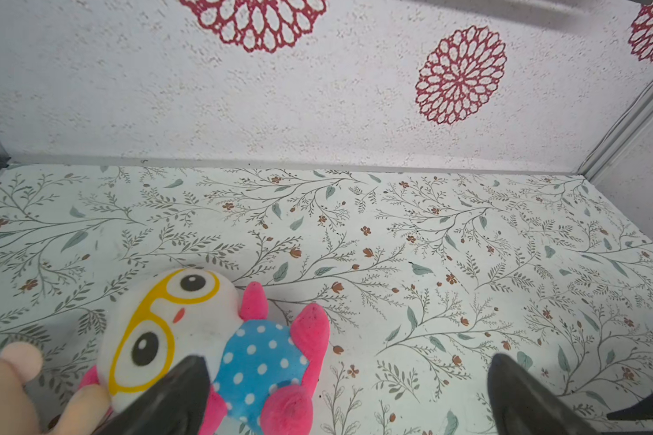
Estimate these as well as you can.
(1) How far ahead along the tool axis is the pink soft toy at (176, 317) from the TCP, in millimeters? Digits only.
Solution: 116
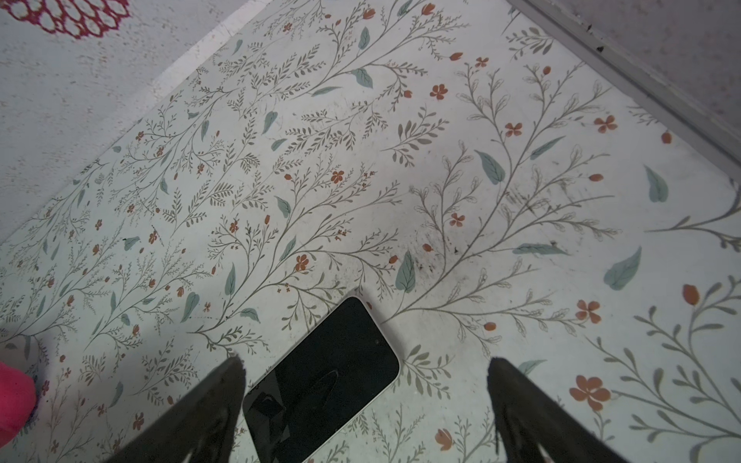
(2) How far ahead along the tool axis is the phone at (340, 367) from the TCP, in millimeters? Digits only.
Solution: 82
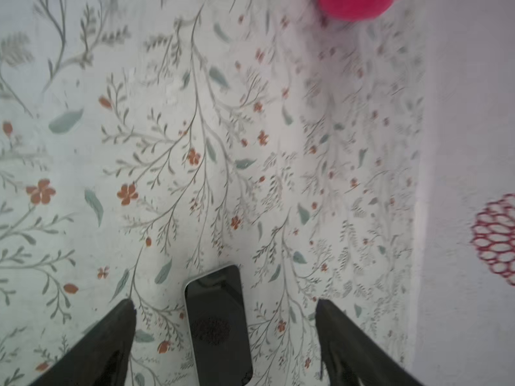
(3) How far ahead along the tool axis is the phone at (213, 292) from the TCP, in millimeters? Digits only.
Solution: 111
